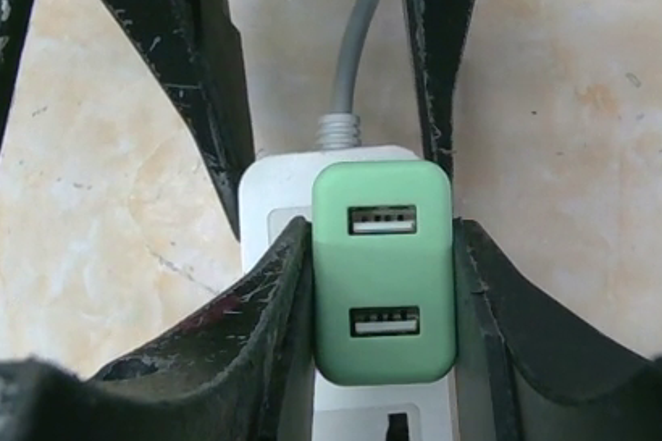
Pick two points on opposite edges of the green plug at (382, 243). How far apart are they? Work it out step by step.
Physical size ≈ 3.9 cm
Endpoints: (380, 162), (386, 384)
Size in the image = √((386 - 380)² + (384 - 162)²) = 222 px
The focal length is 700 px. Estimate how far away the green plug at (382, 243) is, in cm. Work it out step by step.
Depth = focal length × physical size / size in the image = 700 × 3.9 / 222 = 12.3 cm
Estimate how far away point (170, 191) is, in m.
0.24
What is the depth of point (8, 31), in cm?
25.6
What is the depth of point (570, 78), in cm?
24.4
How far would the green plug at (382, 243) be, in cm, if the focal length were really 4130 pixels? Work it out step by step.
Depth = focal length × physical size / size in the image = 4130 × 3.9 / 222 = 72.6 cm
